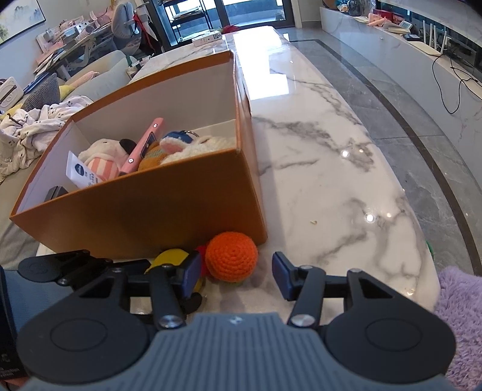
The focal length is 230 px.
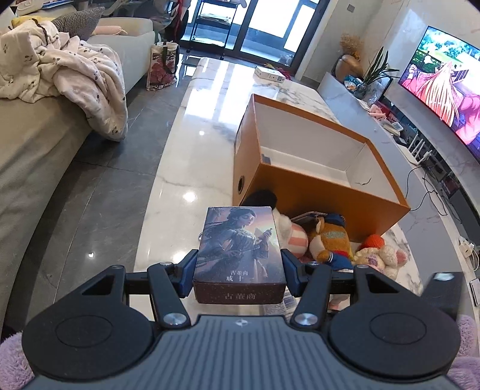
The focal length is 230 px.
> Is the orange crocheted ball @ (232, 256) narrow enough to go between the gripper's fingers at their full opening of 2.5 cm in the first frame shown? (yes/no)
no
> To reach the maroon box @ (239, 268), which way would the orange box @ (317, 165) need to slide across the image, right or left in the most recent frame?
left
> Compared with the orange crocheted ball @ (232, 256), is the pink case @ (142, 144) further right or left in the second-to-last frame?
left
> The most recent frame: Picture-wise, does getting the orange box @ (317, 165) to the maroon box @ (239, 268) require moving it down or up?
down
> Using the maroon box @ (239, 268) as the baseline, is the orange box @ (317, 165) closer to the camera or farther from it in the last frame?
farther
